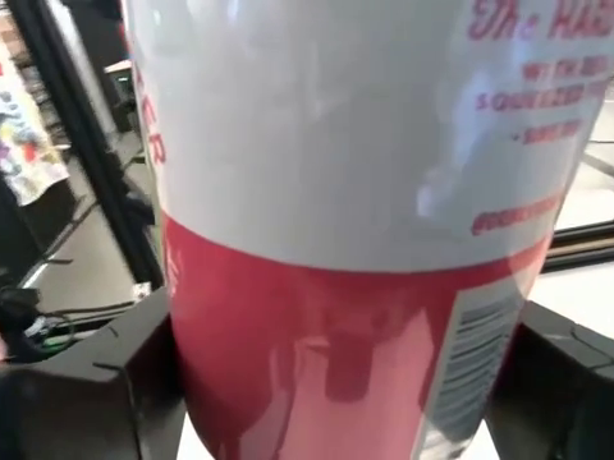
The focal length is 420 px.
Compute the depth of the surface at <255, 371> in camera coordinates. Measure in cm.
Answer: 6.7
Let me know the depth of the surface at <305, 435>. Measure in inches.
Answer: 2.8
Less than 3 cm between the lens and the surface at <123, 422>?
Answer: no
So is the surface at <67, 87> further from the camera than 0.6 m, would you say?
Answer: no
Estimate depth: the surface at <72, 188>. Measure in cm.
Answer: 382.2
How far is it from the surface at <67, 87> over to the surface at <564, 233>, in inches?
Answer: 28.6
